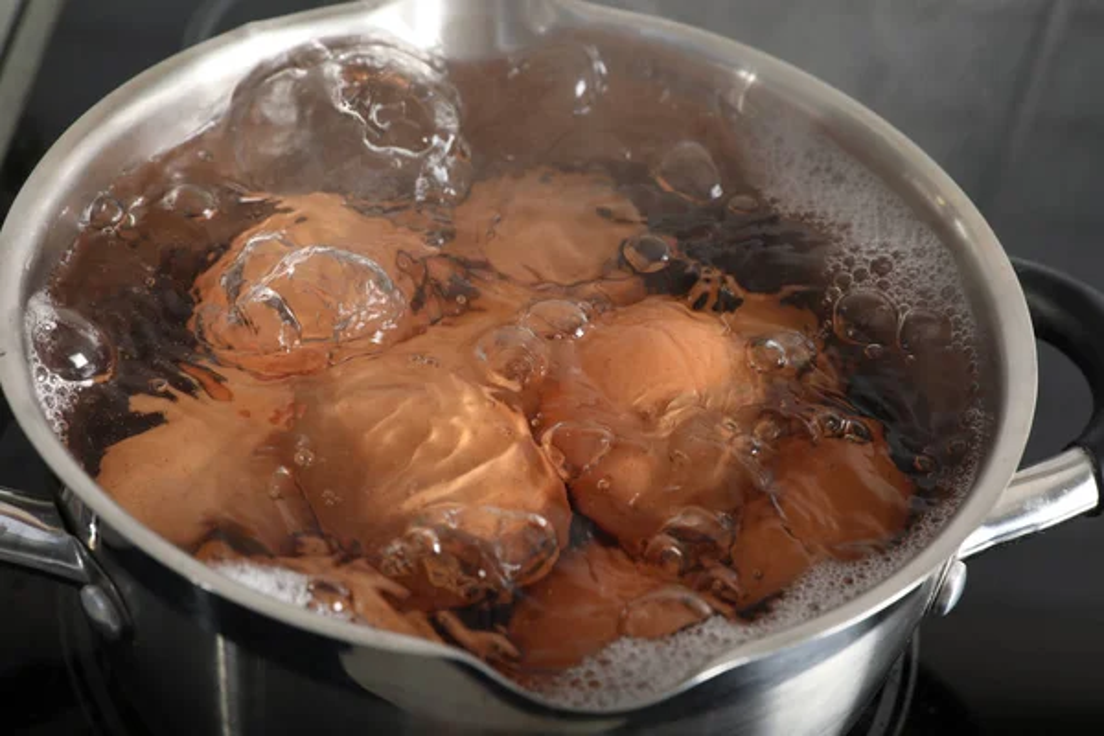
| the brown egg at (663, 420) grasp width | 1.8 in |
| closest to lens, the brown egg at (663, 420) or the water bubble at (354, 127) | The brown egg |
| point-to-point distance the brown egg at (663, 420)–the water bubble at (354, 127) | 4.7 in |
